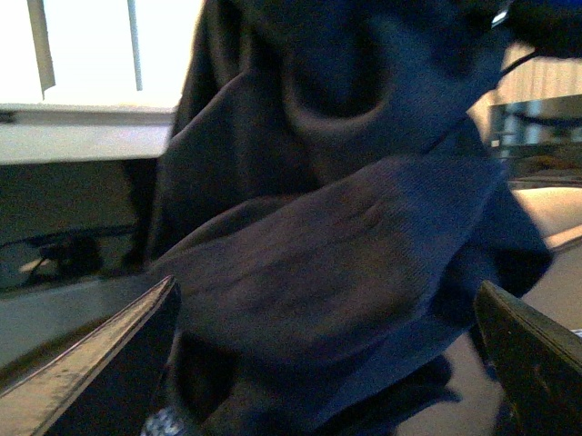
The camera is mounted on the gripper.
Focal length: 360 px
- I'm wondering how far pixel (394,117) is from pixel (496,318). Give it in cm. No need to be exact. Don't use digits.
- Seven centimetres.
- Which one's further back, pixel (246,209) or pixel (523,411)?
- Pixel (246,209).
- How far does the camera sit from pixel (45,373), in cm? No need to be exact. Don't use digits.
- Six centimetres.
- Is distance camera to pixel (495,263) smaller than 30 centimetres? (yes/no)
- Yes.
- Would you say pixel (496,318) or pixel (75,369) is farther from the camera?
- Pixel (496,318).
